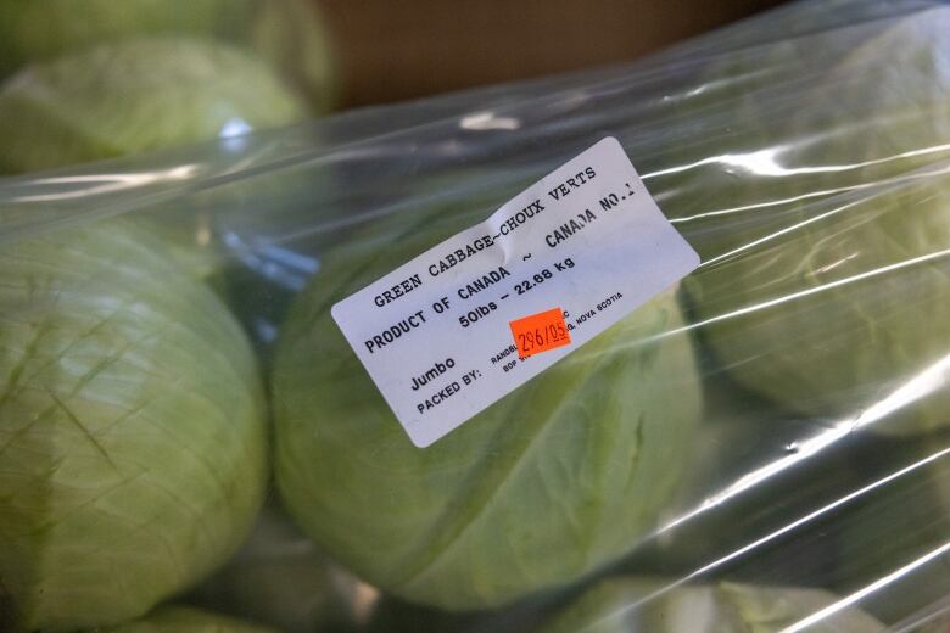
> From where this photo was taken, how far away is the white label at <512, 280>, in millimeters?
436 millimeters
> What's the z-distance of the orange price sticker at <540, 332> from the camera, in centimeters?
43.1 centimeters
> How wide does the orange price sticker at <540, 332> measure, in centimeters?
1.9 centimeters
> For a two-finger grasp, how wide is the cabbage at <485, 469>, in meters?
0.147 meters
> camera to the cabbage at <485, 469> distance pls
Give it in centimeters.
43.5 centimeters
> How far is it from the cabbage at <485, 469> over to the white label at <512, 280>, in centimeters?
6.8 centimeters
